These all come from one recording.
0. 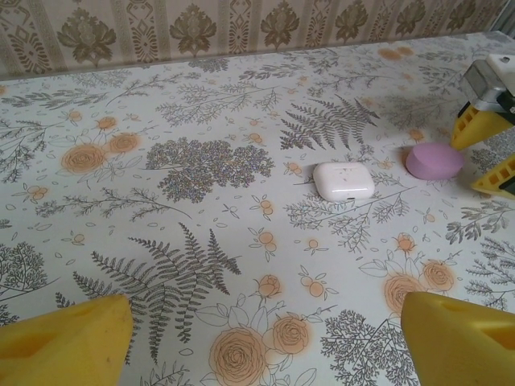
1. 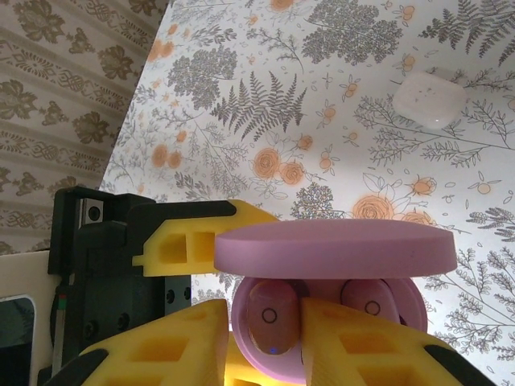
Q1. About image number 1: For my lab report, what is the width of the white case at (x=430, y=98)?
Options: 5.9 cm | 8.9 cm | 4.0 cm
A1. 5.9 cm

